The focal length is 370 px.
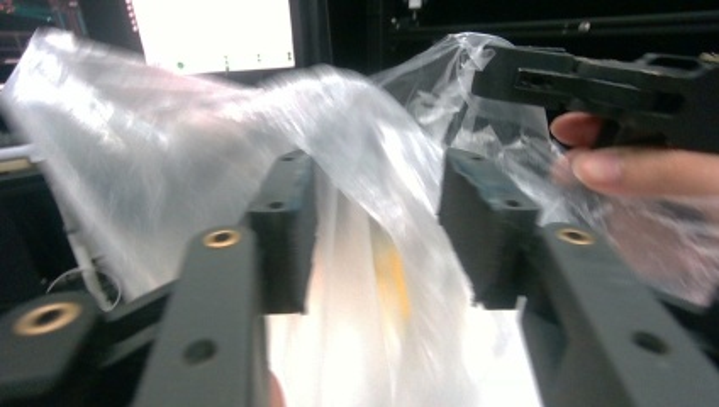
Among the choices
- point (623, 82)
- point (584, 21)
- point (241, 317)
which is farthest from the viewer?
point (584, 21)

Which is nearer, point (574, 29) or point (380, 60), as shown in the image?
point (574, 29)

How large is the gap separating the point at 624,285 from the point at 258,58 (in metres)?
1.687

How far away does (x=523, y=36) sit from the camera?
3.341ft

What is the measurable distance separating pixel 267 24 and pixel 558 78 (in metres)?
1.597

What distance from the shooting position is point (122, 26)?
125.7cm

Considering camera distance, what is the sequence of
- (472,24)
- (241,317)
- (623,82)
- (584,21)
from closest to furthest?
(241,317), (623,82), (584,21), (472,24)

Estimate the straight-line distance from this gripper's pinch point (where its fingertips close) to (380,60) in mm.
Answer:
1345

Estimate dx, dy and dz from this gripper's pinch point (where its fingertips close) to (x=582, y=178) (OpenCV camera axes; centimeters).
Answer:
(9.6, -0.7, 5.7)

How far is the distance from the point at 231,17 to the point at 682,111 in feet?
5.259

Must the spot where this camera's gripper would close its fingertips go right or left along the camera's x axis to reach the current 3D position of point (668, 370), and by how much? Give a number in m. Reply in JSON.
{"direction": "right", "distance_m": 0.036}

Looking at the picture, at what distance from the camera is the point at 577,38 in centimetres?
94.9

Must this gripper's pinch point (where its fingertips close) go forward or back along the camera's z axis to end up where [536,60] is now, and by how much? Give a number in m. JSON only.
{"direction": "forward", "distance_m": 0.065}

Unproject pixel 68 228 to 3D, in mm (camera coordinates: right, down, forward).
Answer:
(-1054, 86, 1320)

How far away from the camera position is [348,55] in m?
1.552

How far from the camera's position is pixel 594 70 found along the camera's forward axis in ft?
0.539

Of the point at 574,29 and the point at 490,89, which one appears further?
the point at 574,29

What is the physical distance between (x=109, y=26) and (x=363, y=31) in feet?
2.933

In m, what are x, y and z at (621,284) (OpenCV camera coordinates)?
(0.045, 0.014, 0.063)

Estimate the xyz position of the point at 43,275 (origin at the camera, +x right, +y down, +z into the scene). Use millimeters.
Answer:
(-1193, 269, 1374)

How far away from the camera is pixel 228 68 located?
149.9cm

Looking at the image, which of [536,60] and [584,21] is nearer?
[536,60]

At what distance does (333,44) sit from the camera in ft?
5.184

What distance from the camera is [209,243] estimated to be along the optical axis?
0.077m

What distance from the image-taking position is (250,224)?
0.267ft

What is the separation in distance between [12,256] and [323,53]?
4.582ft
